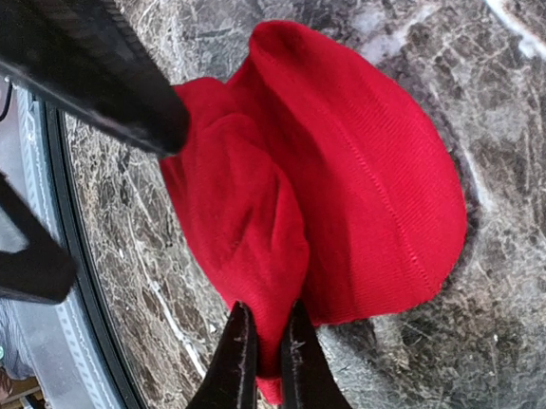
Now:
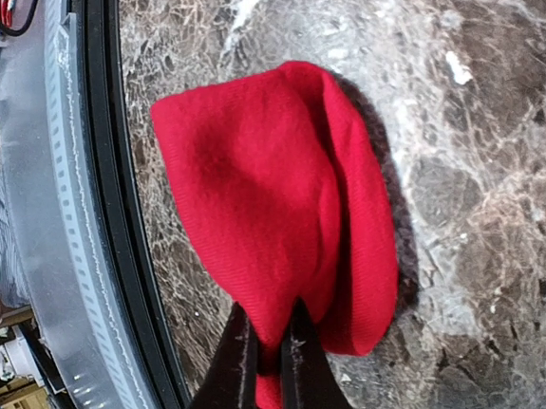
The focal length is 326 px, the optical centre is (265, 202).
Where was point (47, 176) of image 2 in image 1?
hidden
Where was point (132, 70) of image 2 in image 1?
[72, 138]
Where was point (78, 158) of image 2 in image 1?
[47, 211]
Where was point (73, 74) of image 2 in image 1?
[40, 148]
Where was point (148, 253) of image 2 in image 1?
[95, 270]
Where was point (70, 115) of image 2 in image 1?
[40, 179]
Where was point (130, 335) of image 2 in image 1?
[97, 351]
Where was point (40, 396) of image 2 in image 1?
out of view
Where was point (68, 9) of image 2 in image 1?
[33, 99]
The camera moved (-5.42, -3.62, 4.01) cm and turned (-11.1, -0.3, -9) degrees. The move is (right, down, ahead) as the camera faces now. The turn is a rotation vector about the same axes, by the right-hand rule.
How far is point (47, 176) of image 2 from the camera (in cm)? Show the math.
In image 1: hidden, so can't triangulate
Depth: about 23.3 cm
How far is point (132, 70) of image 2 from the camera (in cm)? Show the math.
In image 1: (72, 138)
Lens distortion: too large to triangulate
Depth: about 13.5 cm
